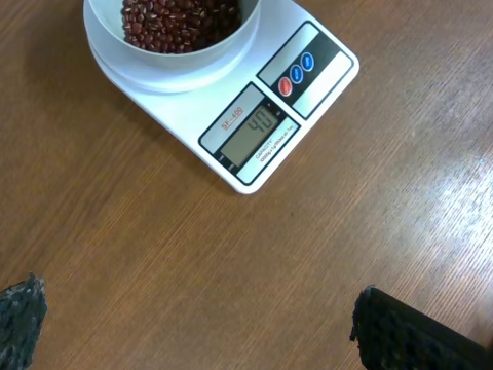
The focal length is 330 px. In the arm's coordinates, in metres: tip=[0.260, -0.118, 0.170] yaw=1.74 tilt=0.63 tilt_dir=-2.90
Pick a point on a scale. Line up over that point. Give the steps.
Scale: pixel (241, 107)
Where the gripper would land: (215, 264)
Gap right in the picture ≈ 0.022 m
Gap up in the picture ≈ 0.127 m
Picture right, in the arm's axes = (cos(yaw), sin(yaw)) = (cos(1.74), sin(1.74)) = (-0.168, 0.986)
Picture up, in the arm's axes = (-sin(yaw), cos(yaw)) = (-0.986, -0.168)
Move = gap right × picture right + gap up × picture up = 0.022 × (-0.168, 0.986) + 0.127 × (-0.986, -0.168) = (-0.129, 0.000) m
New position = tip + move = (0.260, -0.118) + (-0.129, 0.000) = (0.131, -0.118) m
Distance to move = √((-0.129)² + 0.000²) = 0.129 m
Lined up already (within 0.02 m)? 0.129 ≥ 0.02, so no
